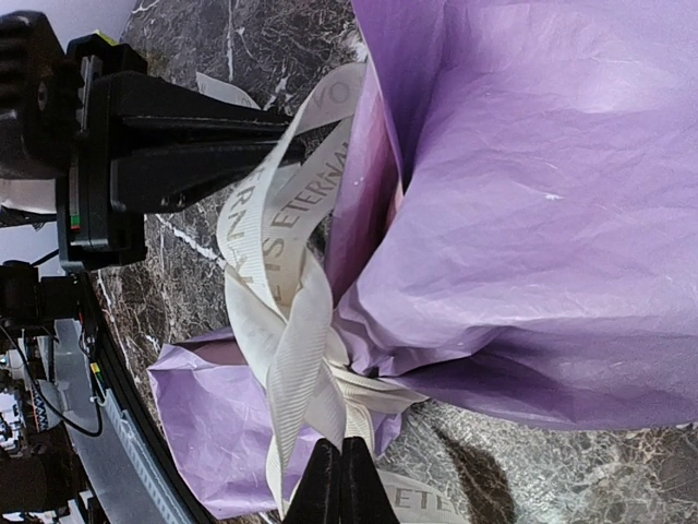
Prompt: I need to know: is the spot at pixel column 474, row 378 over 20cm from the camera? Write 1 for yes and 0 for no.
Response: 0

Prompt: I need to know: is the spot at pixel column 227, row 331 over 9cm from the camera? Write 1 for yes and 0 for no.
Response: 1

Prompt: I need to know: is the spot at pixel column 259, row 49 over 30cm from the camera? Write 1 for yes and 0 for no.
Response: 0

Prompt: I need to know: is the spot at pixel column 204, row 21 over 10cm from the camera? Write 1 for yes and 0 for no.
Response: 1

Prompt: I need to know: is the spot at pixel column 85, row 169 over 20cm from the camera? Write 1 for yes and 0 for no.
Response: 0

